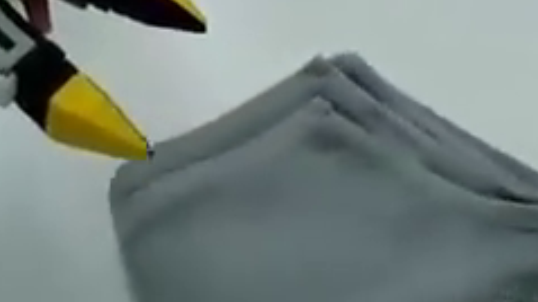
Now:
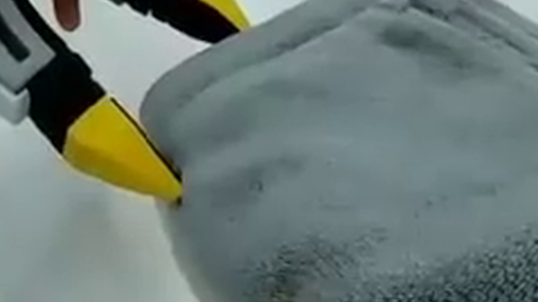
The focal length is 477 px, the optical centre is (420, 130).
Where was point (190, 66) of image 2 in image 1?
[233, 114]
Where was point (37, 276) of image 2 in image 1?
[94, 294]
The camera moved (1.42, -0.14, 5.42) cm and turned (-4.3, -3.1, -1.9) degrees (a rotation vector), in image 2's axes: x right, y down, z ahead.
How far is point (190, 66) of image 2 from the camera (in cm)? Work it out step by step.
Same point in image 1: (233, 114)
Lens distortion: too large to triangulate
Depth ≈ 18.8 cm
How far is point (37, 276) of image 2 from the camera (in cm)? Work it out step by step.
Same point in image 1: (94, 294)
Lens distortion: too large to triangulate
Depth ≈ 16.5 cm
